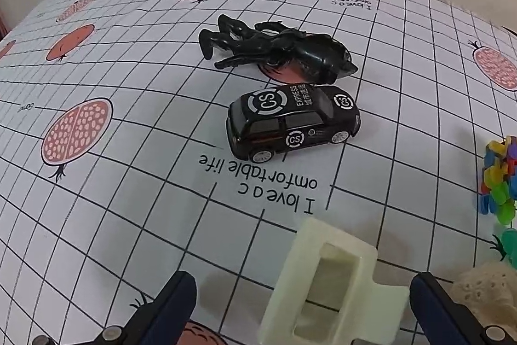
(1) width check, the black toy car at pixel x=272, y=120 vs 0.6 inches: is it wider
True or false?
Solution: True.
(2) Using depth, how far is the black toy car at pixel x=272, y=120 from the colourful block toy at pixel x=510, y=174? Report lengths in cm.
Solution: They're about 12.7 centimetres apart.
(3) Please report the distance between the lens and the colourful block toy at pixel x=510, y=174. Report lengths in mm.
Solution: Close to 120 millimetres.
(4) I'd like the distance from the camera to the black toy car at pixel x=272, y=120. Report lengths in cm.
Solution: It's about 13.1 centimetres away.
